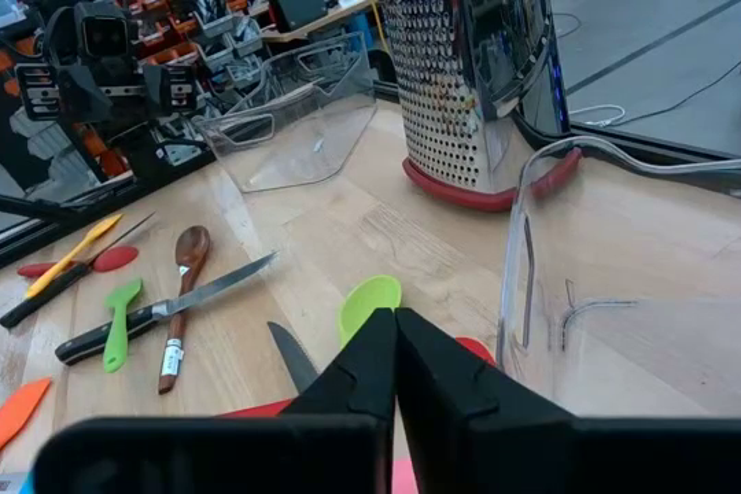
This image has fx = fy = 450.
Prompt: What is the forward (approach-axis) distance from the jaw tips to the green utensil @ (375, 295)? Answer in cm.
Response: 20.0 centimeters

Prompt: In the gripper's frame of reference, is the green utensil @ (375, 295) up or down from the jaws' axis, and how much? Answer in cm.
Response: Down by 9.1 centimeters

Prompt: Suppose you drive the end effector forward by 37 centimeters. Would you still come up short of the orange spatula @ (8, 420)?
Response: No

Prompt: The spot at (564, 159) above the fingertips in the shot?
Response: Yes

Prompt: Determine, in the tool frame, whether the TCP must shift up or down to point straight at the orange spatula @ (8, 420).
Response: Down

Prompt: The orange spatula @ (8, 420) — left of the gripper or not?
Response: Yes

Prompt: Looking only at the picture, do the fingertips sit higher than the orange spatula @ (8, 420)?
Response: Yes

